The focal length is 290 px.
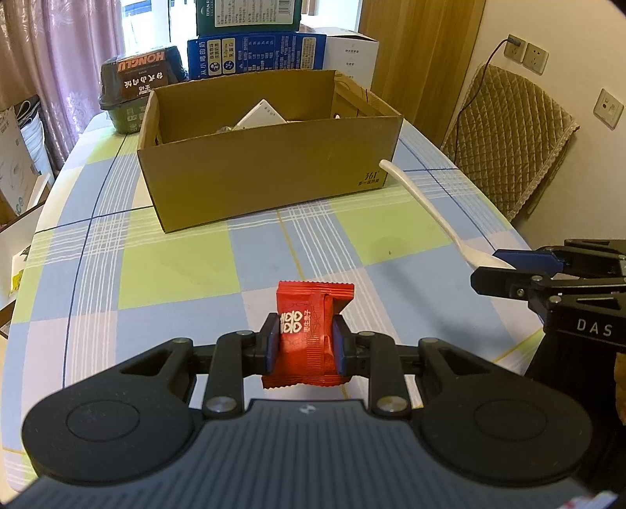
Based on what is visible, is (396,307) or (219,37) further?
(219,37)

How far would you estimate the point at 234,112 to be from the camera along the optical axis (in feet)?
1.60

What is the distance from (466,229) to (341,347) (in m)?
0.41

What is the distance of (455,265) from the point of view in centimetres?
38.0

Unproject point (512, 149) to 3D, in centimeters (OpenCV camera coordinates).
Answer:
(67.3, -33.4, 75.6)

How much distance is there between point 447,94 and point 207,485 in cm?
127.9

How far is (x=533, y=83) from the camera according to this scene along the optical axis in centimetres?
60.5

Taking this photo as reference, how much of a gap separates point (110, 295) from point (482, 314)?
474 millimetres

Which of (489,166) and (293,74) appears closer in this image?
(293,74)

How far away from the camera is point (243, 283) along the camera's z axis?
13.00 inches

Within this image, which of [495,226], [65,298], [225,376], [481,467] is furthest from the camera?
[495,226]

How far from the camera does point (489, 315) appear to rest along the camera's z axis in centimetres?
32.9

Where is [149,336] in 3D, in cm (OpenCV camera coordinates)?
(-17.2, 9.3, 27.3)

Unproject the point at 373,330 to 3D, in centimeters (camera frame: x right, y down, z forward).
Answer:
(7.0, 8.7, 30.6)

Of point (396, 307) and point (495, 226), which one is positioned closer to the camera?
point (396, 307)

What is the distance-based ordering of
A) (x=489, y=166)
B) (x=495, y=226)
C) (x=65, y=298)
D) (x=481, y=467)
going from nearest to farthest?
(x=481, y=467) < (x=65, y=298) < (x=495, y=226) < (x=489, y=166)

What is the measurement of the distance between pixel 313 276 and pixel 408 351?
0.838 feet

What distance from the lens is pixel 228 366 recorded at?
7.6cm

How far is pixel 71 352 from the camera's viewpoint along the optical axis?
9.37 inches

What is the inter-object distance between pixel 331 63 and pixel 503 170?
0.67 m

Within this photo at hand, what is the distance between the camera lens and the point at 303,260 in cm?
36.0

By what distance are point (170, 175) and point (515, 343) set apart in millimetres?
478

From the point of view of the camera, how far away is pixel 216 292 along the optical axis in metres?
0.32
